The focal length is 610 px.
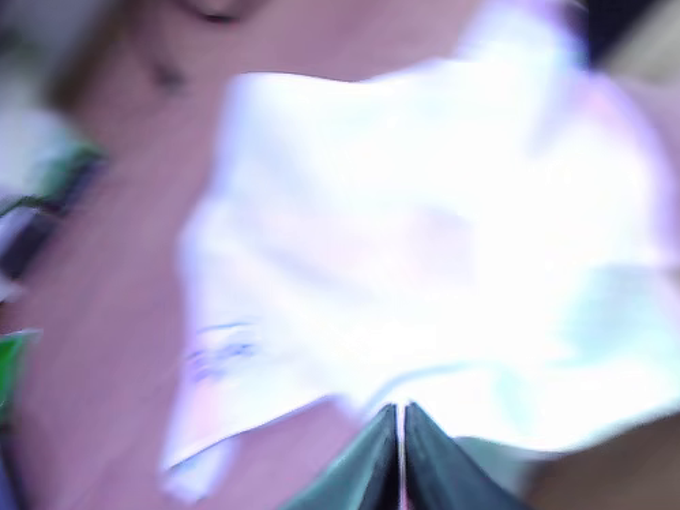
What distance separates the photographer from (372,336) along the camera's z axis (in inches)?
12.31

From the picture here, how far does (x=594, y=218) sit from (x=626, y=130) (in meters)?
0.04

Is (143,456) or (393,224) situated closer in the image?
(393,224)

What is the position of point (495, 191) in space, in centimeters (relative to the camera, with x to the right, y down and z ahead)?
(7.6, -3.1, 29.9)

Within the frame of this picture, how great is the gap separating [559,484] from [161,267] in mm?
292

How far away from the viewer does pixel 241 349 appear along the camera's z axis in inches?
14.25

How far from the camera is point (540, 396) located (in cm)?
25.2

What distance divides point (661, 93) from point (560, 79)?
1.87 inches

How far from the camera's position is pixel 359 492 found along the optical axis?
90mm

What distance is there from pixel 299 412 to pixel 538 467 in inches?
5.10

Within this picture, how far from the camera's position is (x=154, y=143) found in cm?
47.6

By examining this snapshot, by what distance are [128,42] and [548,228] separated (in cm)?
41.6

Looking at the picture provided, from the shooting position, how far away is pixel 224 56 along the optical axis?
46.0 centimetres

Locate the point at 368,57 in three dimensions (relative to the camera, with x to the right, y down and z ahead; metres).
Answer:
(0.018, -0.118, 0.377)

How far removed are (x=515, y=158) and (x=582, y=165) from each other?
33 mm

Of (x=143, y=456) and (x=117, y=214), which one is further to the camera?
(x=117, y=214)

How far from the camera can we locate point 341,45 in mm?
394

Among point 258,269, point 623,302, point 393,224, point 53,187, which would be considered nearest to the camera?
point 623,302

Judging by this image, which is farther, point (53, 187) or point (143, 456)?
point (53, 187)

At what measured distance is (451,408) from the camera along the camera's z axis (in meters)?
0.27

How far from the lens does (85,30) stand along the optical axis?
21.69 inches

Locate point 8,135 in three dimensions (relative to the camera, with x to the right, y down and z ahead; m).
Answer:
(-0.238, -0.085, 0.470)

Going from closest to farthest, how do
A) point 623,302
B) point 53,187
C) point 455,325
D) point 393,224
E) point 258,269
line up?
point 623,302 < point 455,325 < point 393,224 < point 258,269 < point 53,187
